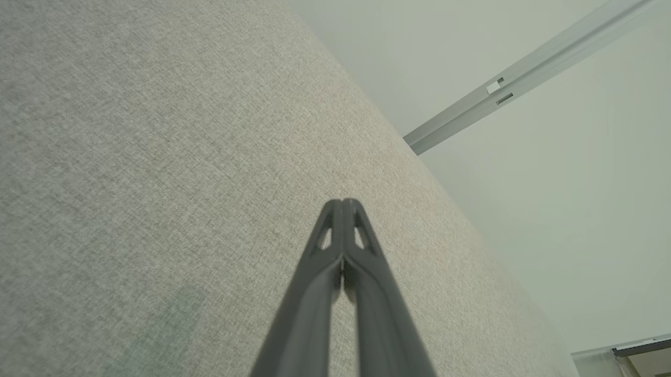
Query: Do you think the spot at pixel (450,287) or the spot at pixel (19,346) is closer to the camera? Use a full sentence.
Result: For the spot at pixel (450,287) versus the spot at pixel (19,346), closer to the camera is the spot at pixel (19,346).
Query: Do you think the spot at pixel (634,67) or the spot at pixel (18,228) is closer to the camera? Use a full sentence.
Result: For the spot at pixel (634,67) versus the spot at pixel (18,228), closer to the camera is the spot at pixel (18,228).
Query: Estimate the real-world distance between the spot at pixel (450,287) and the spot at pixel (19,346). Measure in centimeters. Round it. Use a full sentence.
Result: In the real scene, the spot at pixel (450,287) and the spot at pixel (19,346) are separated by 30 cm, point to point.
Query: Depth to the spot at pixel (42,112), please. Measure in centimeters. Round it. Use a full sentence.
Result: The distance from the camera to the spot at pixel (42,112) is 13 cm.
